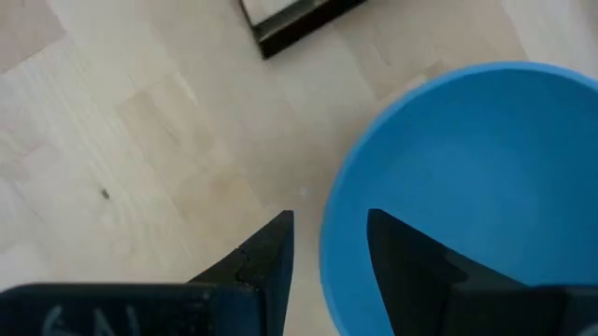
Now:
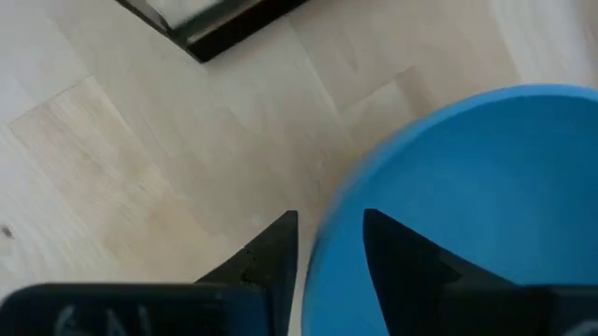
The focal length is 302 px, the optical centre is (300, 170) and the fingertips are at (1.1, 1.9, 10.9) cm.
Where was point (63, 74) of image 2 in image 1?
[157, 68]
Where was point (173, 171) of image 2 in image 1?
[236, 148]
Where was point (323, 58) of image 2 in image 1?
[363, 55]
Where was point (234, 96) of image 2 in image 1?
[288, 87]
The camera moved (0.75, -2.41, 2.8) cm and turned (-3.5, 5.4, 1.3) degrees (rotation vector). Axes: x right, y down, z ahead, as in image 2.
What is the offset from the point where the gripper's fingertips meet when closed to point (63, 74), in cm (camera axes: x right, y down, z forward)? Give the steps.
Match in image 1: (157, 68)
Lens distortion: small
With the camera's turn undone = (157, 68) rotated by (3.5, -5.4, -1.3) degrees = (114, 45)
Disparity in x = 114 - 63 = 51 px
Pixels from centre = 114 - 300 = -186 px
Depth = (focal length · move right - pixels from centre · move ahead) / disparity = (302 · 0.75 - (-186) · 2.8) / 51 = (226.5 - (-520.8)) / 51 = 747.3 / 51 = 14.7 cm
Right of the camera ≈ -11.8 cm
Down from the camera ≈ -4.7 cm
Offset = (right, down, depth) - fingertips = (-11.8, -4.7, 14.7) - (1.1, 1.9, 10.9) = (-12.9, -6.6, 3.8) cm
Between the fingers? no
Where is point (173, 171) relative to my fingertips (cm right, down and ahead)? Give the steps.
Match in image 1: (236, 148)
Lens distortion: small
With the camera's turn undone = (236, 148) rotated by (3.5, -5.4, -1.3) degrees = (204, 130)
Disparity in y = 130 - 171 = -41 px
Pixels from centre = 130 - 170 = -40 px
Depth = (focal length · move down - pixels from centre · move ahead) / disparity = (302 · (-2.41) - (-40) · 2.8) / (-41) = (-727.82 - (-112)) / (-41) = -615.82 / (-41) = 15.0 cm
Right of the camera = (x - centre x) · depth / focal length = (173 - 300) · 15.0 / 302 = -6.3 cm
Down from the camera = (y - centre y) · depth / focal length = (171 - 170) · 15.0 / 302 = 0.0 cm
Offset = (right, down, depth) - fingertips = (-6.3, 0.0, 15.0) - (1.1, 1.9, 10.9) = (-7.4, -1.9, 4.1) cm
Between the fingers? no
